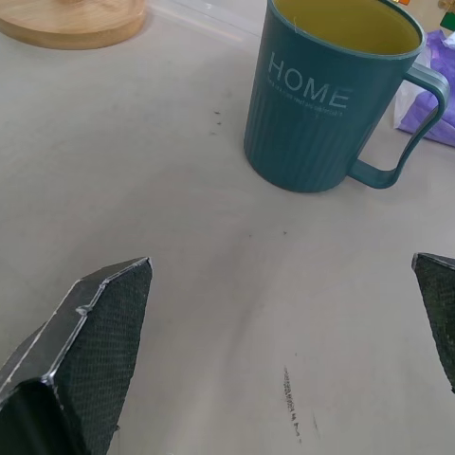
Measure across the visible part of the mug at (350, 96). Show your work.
Real span: about 9.8 cm
Edges: (252, 96), (447, 96)
Span in pixels = 447 - 252 = 195 px
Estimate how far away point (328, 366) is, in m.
0.163
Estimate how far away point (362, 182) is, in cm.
23.4
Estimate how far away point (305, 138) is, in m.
0.192
